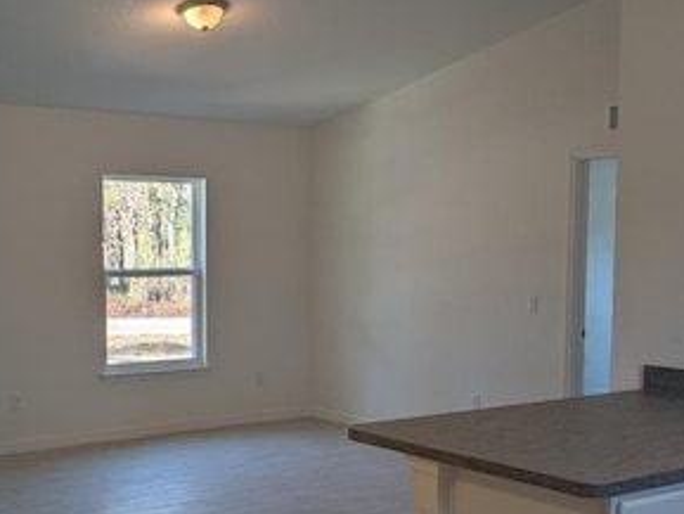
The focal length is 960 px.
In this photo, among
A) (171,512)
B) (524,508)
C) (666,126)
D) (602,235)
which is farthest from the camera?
(602,235)

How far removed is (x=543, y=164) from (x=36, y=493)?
3.88 m

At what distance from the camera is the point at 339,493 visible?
5.89 metres

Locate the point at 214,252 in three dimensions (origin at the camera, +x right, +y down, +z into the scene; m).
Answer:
(-1.07, -0.03, 7.99)

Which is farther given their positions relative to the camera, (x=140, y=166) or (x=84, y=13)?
(x=140, y=166)

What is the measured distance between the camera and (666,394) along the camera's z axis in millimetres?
4028

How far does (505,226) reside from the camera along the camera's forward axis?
6.73 m

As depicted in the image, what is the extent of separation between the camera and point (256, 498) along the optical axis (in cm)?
573

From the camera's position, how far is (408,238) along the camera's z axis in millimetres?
7534

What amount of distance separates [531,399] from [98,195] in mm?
3566

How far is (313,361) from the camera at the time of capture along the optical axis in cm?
863

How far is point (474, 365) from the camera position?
6.95 m

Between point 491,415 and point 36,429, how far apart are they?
4.72 m

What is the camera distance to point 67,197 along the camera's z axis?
719cm

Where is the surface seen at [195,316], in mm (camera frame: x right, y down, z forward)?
(-1234, 500, 7955)

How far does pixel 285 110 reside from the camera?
26.0 feet

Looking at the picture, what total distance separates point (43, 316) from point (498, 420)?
15.4ft

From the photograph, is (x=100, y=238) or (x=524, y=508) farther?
(x=100, y=238)

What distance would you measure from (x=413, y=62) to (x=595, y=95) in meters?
1.41

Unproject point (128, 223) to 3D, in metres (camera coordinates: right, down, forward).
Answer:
(-1.70, -0.26, 7.56)

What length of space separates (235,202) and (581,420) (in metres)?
5.19

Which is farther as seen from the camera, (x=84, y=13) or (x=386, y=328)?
(x=386, y=328)

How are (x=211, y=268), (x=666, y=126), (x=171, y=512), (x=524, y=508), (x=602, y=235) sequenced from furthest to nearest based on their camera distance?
(x=211, y=268)
(x=602, y=235)
(x=171, y=512)
(x=666, y=126)
(x=524, y=508)
